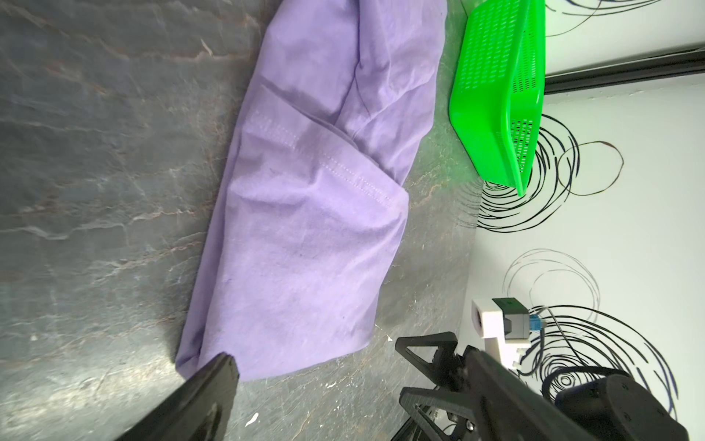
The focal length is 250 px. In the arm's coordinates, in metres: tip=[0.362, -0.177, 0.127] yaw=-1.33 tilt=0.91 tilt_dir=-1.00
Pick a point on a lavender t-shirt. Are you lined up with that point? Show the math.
Lavender t-shirt: at (316, 214)
Where the gripper would land, going straight down: (246, 296)
Offset right in the image ≈ 0.064 m
Offset up in the image ≈ 0.037 m
Image right, in the arm's axes = (cos(yaw), sin(yaw)) = (cos(-1.33), sin(-1.33)) = (0.238, -0.971)
Image up, in the arm's axes = (-sin(yaw), cos(yaw)) = (0.971, 0.238)
Move = offset right × image right + offset up × image up = 0.064 × (0.238, -0.971) + 0.037 × (0.971, 0.238) = (0.051, -0.053) m
New position = tip + move = (0.362, -0.177) + (0.051, -0.053) = (0.413, -0.230) m
Distance to move = √(0.051² + (-0.053)²) = 0.074 m
Lined up (within 0.02 m)? 0.074 ≥ 0.02, so no
